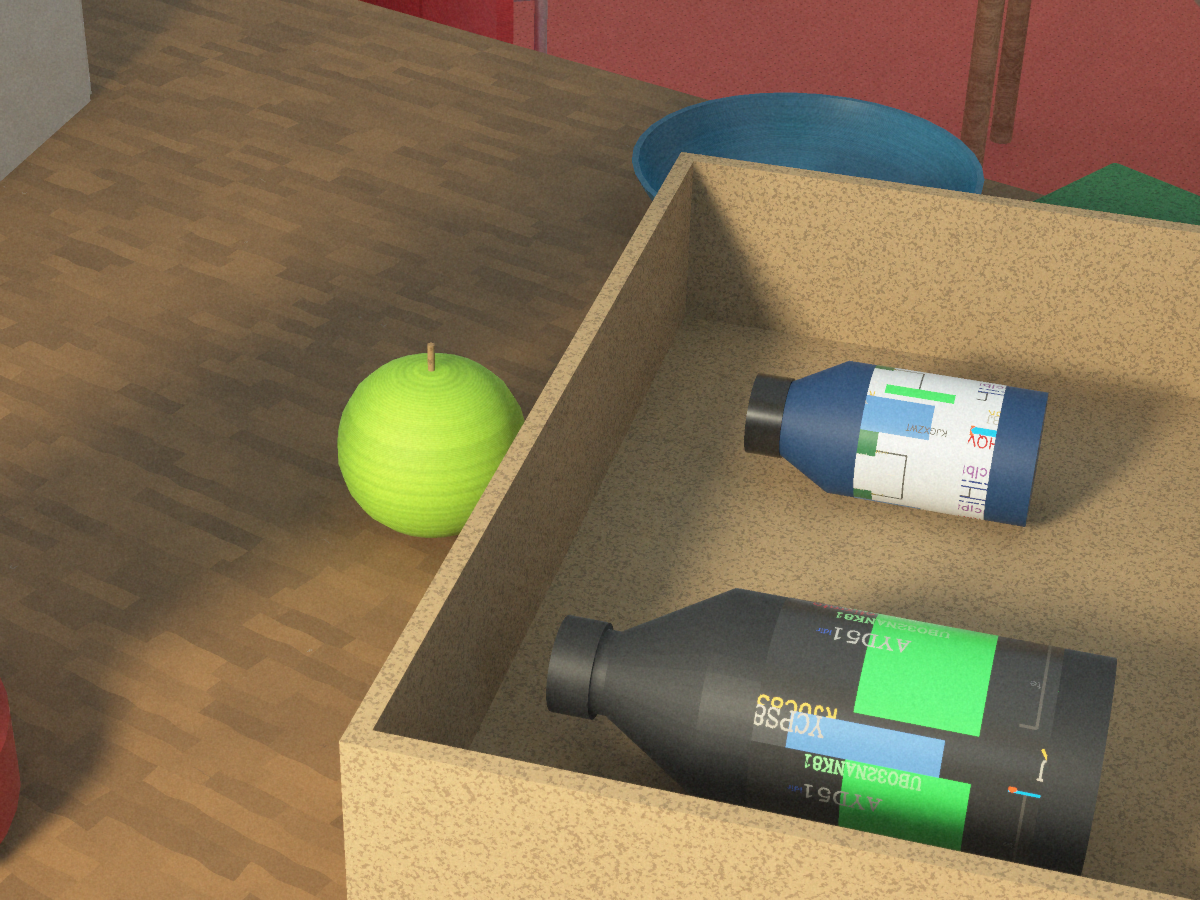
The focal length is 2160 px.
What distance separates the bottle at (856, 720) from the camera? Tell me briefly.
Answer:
The bottle at (856, 720) appears at a camera distance of 0.608 metres.
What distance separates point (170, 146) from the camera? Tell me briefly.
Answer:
Point (170, 146) appears at a camera distance of 1.040 metres.
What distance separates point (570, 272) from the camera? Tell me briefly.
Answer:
Point (570, 272) appears at a camera distance of 0.944 metres.
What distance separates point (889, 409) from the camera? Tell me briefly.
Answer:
Point (889, 409) appears at a camera distance of 0.765 metres.
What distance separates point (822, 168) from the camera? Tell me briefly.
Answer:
Point (822, 168) appears at a camera distance of 1.020 metres.
